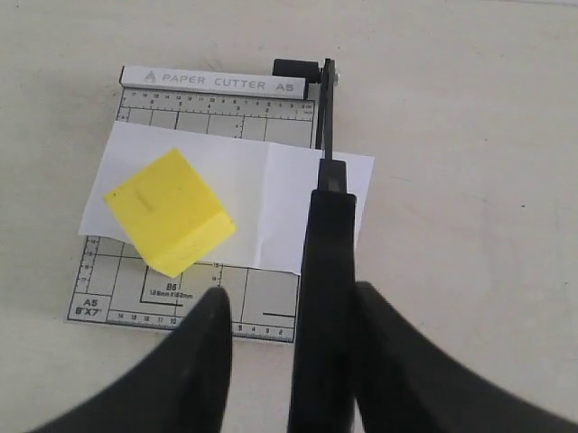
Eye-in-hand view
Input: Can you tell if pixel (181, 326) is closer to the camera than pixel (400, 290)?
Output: yep
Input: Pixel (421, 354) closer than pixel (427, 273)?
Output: yep
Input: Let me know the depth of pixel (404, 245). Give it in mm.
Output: 376 mm
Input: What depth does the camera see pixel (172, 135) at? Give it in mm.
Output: 378 mm
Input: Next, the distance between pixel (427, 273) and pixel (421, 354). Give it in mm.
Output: 302 mm
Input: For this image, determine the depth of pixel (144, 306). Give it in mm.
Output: 334 mm
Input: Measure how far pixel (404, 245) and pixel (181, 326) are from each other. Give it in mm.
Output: 306 mm
